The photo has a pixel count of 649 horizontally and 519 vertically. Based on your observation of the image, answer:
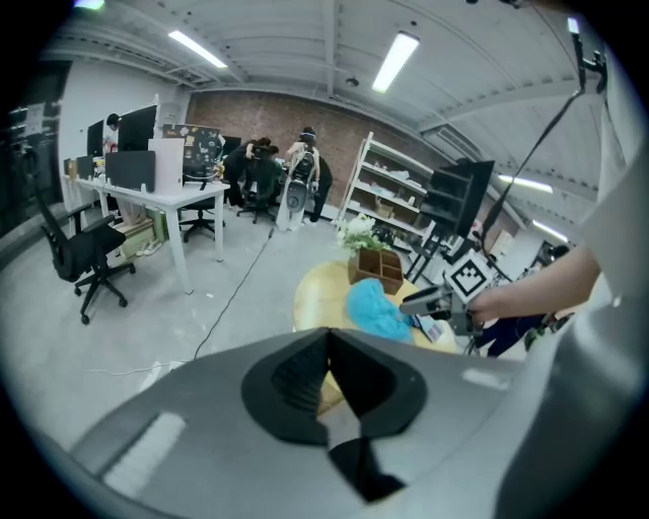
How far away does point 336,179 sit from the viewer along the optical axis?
3.262m

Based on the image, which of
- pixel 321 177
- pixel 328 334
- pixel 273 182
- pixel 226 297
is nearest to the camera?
pixel 328 334

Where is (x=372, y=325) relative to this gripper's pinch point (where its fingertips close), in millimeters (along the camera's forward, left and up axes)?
(268, -118, -143)

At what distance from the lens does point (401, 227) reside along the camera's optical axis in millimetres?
3367

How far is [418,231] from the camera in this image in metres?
3.106

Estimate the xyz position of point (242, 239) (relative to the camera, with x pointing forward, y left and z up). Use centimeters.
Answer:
(185.4, 108.0, 17.0)

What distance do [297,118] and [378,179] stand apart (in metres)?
2.242

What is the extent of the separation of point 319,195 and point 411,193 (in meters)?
2.106

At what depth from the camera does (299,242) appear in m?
2.264

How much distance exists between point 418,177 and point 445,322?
12.051 ft

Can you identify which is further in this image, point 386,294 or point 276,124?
point 276,124

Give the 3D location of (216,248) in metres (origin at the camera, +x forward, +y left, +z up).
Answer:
(1.309, 1.063, 0.038)

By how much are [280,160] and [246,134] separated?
3.880 ft

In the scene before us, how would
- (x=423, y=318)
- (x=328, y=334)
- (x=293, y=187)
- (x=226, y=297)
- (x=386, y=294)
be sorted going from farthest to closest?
(x=293, y=187), (x=226, y=297), (x=386, y=294), (x=423, y=318), (x=328, y=334)

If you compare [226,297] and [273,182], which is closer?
[226,297]

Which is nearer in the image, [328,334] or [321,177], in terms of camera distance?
[328,334]

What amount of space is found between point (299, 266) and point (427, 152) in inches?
155.13

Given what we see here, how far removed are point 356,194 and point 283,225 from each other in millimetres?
1745

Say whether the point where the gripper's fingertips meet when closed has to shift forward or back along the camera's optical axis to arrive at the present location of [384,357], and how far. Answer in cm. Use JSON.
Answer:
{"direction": "back", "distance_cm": 4.9}

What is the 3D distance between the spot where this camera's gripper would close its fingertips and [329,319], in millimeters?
312

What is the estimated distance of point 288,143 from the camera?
2.884 metres

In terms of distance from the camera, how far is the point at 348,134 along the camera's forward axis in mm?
2813

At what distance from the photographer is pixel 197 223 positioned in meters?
1.575

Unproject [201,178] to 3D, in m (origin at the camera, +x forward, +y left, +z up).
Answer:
(0.861, 0.897, 0.534)

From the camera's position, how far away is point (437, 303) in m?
0.263

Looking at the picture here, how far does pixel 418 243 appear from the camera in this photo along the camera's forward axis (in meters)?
2.009

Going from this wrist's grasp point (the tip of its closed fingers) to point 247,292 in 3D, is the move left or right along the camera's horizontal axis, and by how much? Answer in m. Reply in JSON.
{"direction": "left", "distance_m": 0.672}
